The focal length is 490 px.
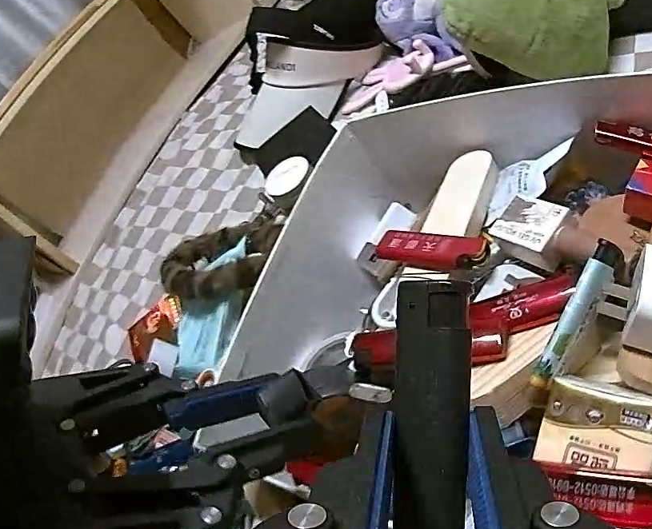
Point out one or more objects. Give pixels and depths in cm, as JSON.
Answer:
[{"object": "black lighter", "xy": [430, 426], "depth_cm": 10.8}]

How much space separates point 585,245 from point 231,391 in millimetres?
184

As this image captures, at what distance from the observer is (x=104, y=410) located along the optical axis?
20.3cm

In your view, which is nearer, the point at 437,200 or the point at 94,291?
the point at 437,200

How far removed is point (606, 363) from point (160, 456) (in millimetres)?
389

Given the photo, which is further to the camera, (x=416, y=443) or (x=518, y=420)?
(x=518, y=420)

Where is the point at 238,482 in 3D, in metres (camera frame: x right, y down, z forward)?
(-0.036, 0.080, 0.171)

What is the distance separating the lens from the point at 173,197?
0.74 meters

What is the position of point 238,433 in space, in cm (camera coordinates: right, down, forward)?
(-5.8, 10.5, 29.7)

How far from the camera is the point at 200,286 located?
45.5cm

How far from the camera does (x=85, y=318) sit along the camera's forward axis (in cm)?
69.6

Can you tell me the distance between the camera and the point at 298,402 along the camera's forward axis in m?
0.21

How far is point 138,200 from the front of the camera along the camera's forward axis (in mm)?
798

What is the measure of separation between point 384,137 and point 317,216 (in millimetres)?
81

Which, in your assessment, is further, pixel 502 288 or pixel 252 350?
pixel 252 350

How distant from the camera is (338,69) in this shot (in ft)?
2.00

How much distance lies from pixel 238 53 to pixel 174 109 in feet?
0.59

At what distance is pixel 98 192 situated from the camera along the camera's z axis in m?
0.94
